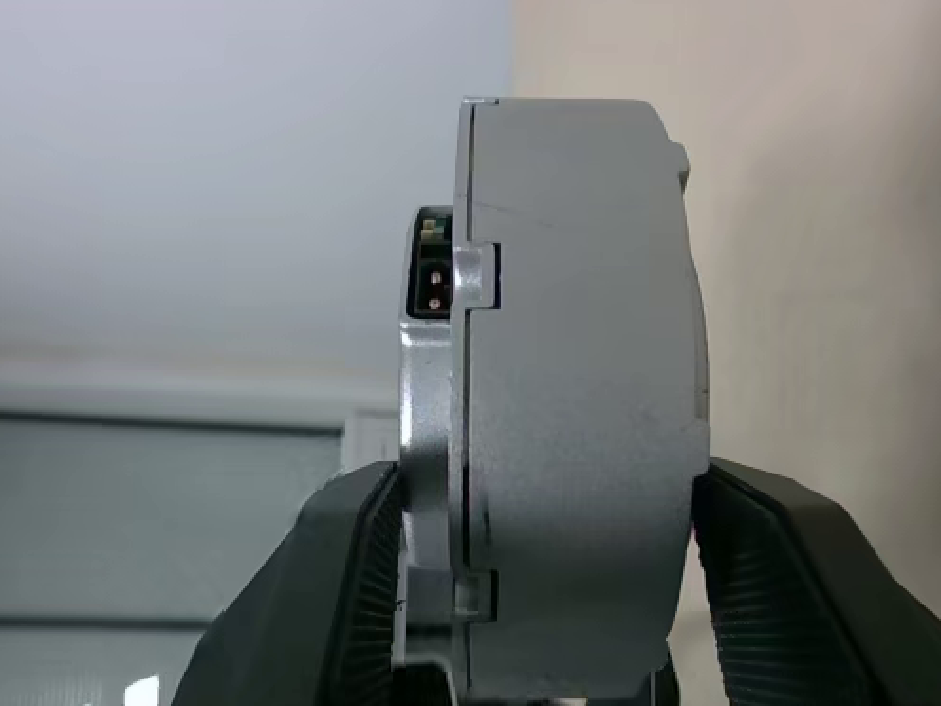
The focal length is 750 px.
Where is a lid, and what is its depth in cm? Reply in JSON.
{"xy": [589, 380], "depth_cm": 9.1}
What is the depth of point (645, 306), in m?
0.09
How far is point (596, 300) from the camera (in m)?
0.09
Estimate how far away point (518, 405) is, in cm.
9.0
